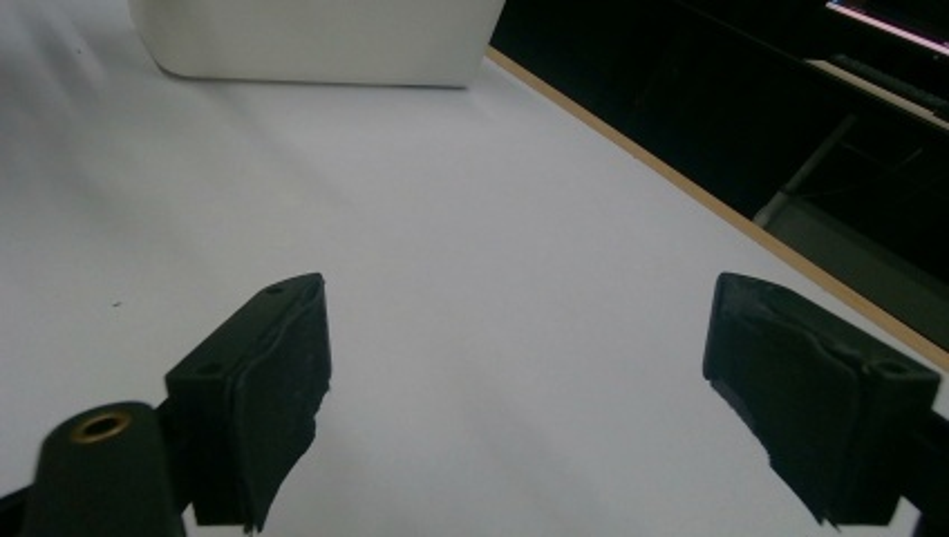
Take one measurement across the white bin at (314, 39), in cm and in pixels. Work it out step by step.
Actual size ≈ 26.1 cm
Opposite edges: (144, 43), (486, 43)
Apparent size = 486 - 144 = 342 px
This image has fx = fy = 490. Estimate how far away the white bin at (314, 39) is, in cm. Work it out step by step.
Distance = focal length · actual size / apparent size = 490 · 26.1 / 342 = 37.4 cm
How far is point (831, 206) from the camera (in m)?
1.590
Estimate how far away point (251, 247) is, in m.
0.228
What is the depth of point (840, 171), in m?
1.525
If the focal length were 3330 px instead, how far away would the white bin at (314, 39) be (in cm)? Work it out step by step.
Distance = focal length · actual size / apparent size = 3330 · 26.1 / 342 = 254.1 cm
